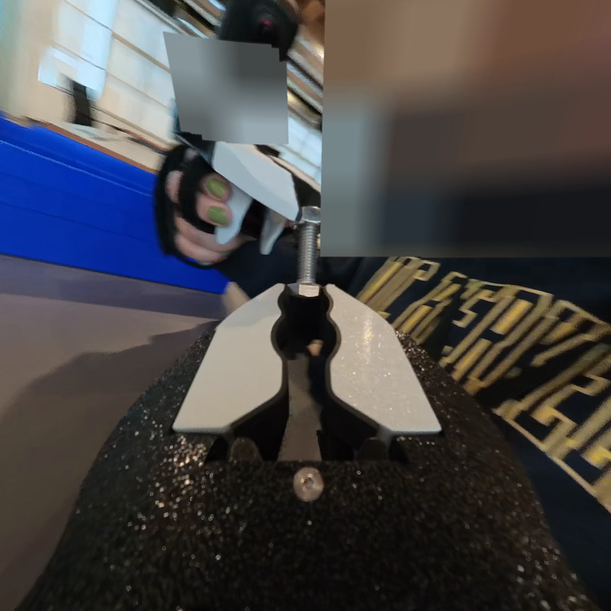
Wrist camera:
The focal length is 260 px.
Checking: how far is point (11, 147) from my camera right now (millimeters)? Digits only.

208

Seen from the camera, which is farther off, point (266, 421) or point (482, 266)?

point (482, 266)

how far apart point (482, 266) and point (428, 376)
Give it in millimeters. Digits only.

176

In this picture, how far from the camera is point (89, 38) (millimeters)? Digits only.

4078

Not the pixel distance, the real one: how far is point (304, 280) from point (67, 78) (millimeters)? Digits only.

4506

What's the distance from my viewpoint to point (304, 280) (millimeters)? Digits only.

122

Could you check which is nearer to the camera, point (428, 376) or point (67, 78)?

point (428, 376)

